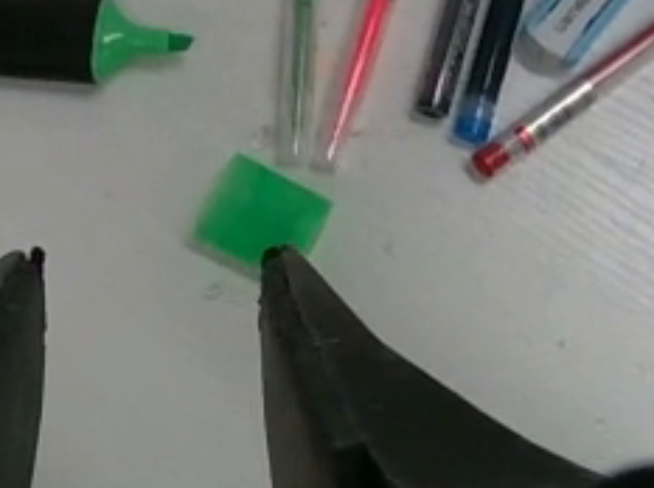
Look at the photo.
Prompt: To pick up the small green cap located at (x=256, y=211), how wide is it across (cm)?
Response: 3 centimetres

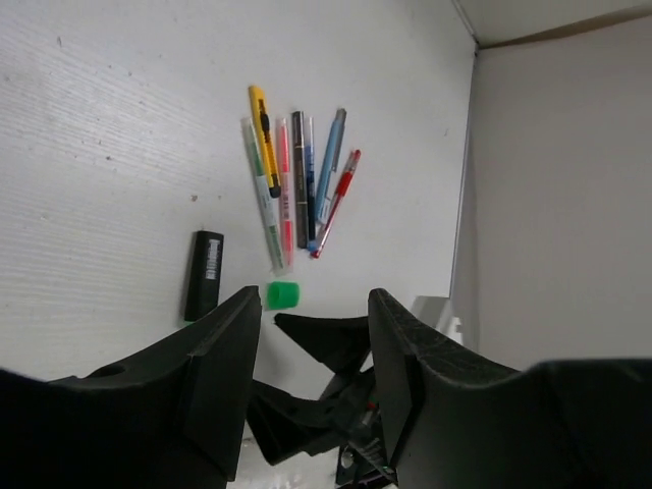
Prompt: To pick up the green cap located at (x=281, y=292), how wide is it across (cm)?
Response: 3 centimetres

